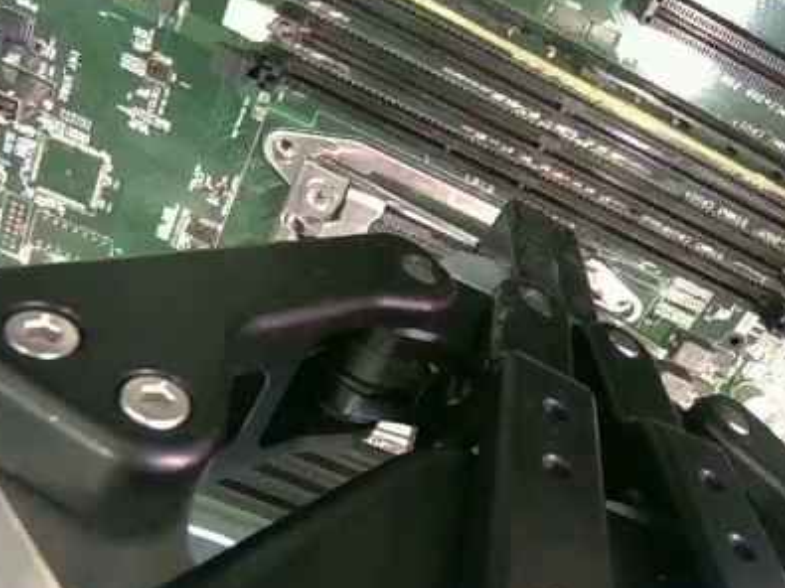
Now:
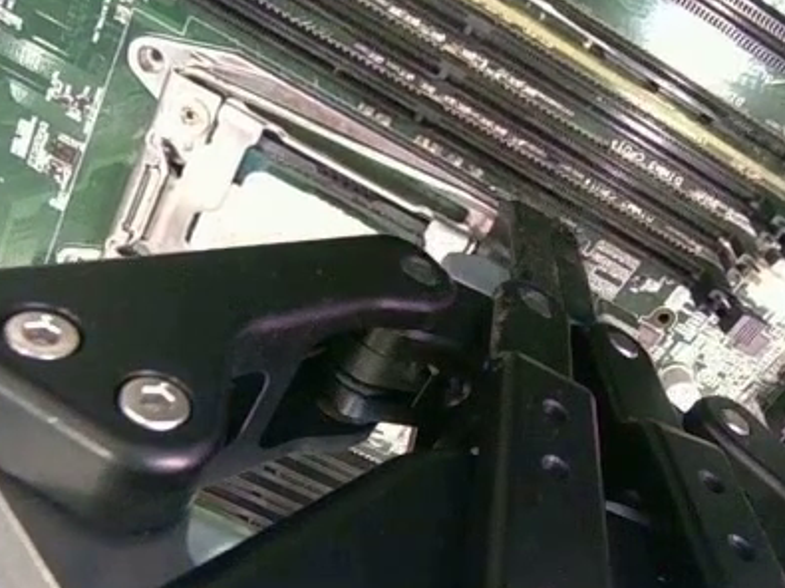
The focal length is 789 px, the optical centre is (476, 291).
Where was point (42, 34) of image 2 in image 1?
[187, 134]
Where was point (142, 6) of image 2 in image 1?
[276, 106]
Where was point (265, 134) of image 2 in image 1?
[387, 209]
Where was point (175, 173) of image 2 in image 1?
hidden
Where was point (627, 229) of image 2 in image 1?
[701, 267]
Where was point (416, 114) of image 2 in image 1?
[518, 182]
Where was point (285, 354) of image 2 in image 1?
on the gripper
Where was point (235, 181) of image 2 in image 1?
hidden
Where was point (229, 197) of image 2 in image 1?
hidden
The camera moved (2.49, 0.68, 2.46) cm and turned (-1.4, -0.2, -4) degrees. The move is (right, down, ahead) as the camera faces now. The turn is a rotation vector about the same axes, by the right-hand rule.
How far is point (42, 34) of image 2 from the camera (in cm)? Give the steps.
Match in image 1: (187, 134)
Lens distortion: small
Corrected for the turn = (187, 134) rotated by (1.4, 0.2, 4) degrees = (201, 94)
Disparity in x = 201 - 42 = 159 px
Pixels from centre = 201 - 476 = -275 px
Depth = (focal length · move right - pixels from centre · move ahead) / disparity = (789 · 2.49 - (-275) · 2.46) / 159 = (1964.61 - (-676.5)) / 159 = 2641.11 / 159 = 16.6 cm
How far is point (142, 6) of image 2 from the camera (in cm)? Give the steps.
Match in image 1: (276, 106)
Lens distortion: small
Corrected for the turn = (276, 106) rotated by (1.4, 0.2, 4) degrees = (292, 72)
Disparity in x = 292 - 142 = 150 px
Pixels from centre = 292 - 476 = -184 px
Depth = (focal length · move right - pixels from centre · move ahead) / disparity = (789 · 2.49 - (-184) · 2.46) / 150 = (1964.61 - (-452.64)) / 150 = 2417.25 / 150 = 16.1 cm
